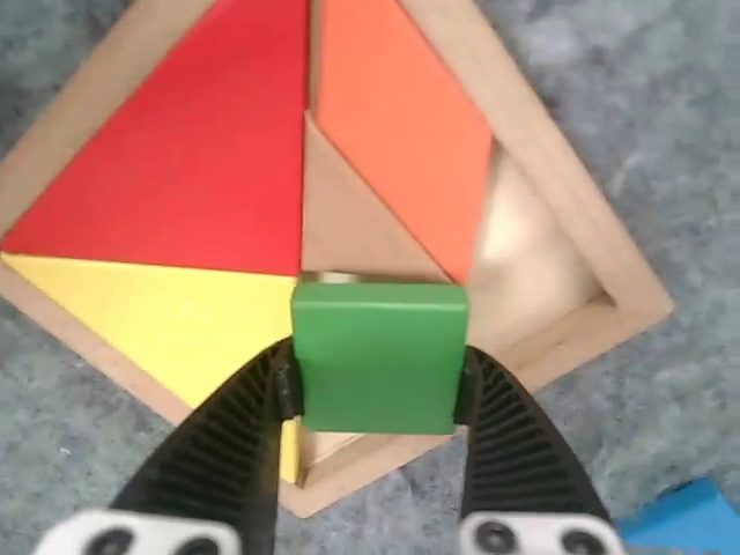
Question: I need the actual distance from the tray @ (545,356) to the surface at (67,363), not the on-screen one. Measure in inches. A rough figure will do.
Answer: About 5 inches apart.

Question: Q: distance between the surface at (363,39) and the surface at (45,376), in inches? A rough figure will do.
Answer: Estimated: 5 inches.

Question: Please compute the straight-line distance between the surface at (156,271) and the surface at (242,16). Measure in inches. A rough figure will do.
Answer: I get 2 inches.

